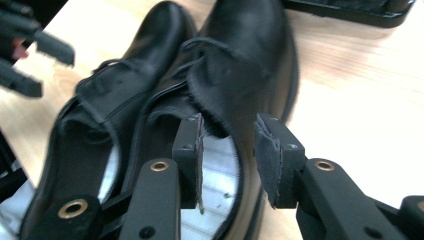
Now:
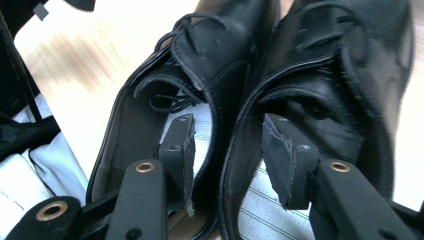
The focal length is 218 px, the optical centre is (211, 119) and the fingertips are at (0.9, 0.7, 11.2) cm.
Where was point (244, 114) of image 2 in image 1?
[138, 135]
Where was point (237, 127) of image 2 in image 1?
[134, 146]
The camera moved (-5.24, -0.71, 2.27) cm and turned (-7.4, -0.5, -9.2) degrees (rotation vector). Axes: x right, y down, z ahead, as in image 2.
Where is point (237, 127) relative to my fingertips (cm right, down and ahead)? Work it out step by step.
In image 1: (134, 146)
Lens distortion: small
Corrected for the turn = (134, 146) rotated by (7.4, 0.5, 9.2) degrees = (135, 105)
Disparity in x = 135 - 237 = -102 px
Pixels from centre = 135 - 211 = -76 px
Depth = (focal length × move right - pixels from centre × move ahead) / disparity = (218 × (-5.24) - (-76) × 2.27) / (-102) = (-1142.32 - (-172.52)) / (-102) = -969.8 / (-102) = 9.5 cm
Right of the camera = (x - centre x) × depth / focal length = (237 - 211) × 9.5 / 218 = 1.1 cm
Down from the camera = (y - centre y) × depth / focal length = (127 - 119) × 9.5 / 218 = 0.3 cm
Offset = (right, down, depth) - fingertips = (1.1, 0.3, 9.5) - (0.9, 0.7, 11.2) = (0.2, -0.4, -1.7) cm
Between the fingers? yes
